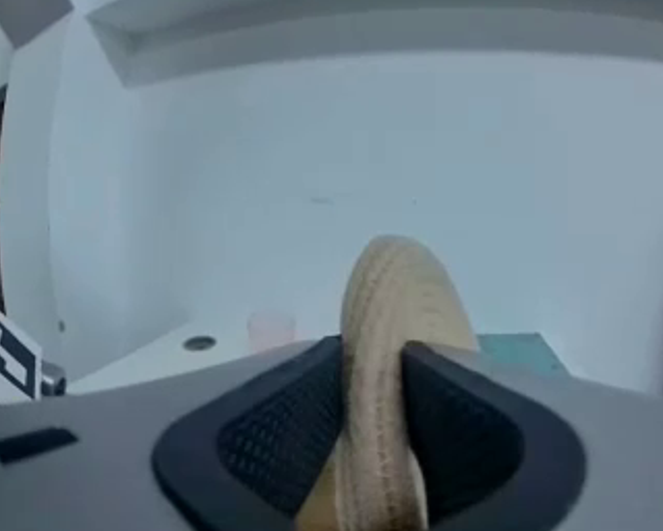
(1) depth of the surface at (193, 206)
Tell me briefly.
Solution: In this image, the depth of the surface at (193, 206) is roughly 68.8cm.
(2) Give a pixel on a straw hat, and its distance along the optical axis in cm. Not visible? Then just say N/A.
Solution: (388, 353), 10.9cm
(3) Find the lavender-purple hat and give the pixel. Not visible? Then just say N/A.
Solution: N/A
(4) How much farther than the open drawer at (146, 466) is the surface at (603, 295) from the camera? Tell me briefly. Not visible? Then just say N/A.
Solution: N/A
